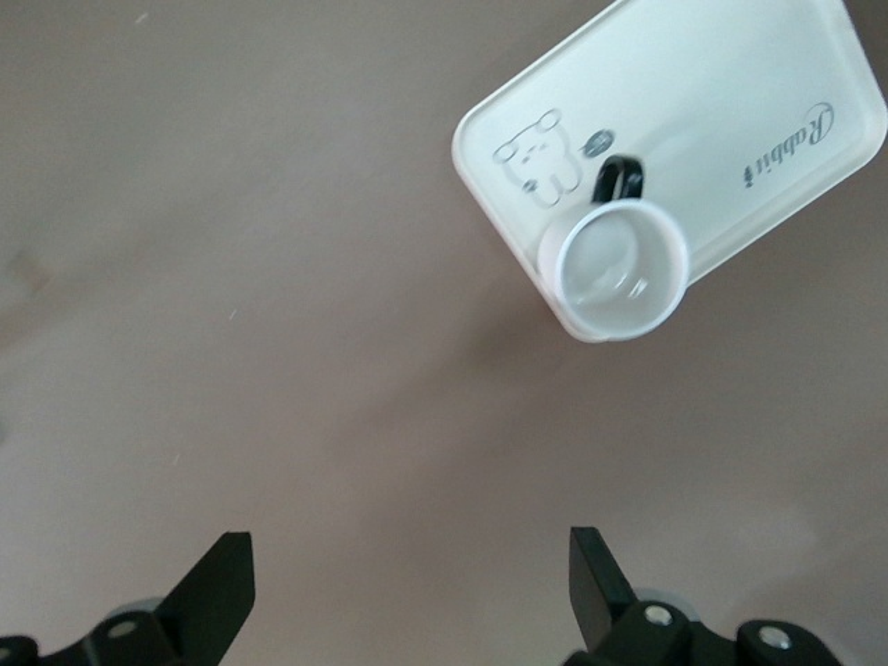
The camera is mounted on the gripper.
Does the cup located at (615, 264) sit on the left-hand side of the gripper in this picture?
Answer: no
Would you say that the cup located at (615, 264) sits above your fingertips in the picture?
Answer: yes
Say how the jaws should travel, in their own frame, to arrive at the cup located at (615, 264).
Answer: 15.1 cm right / 9.9 cm up / 30.0 cm forward
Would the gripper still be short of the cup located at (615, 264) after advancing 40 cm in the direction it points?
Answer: no
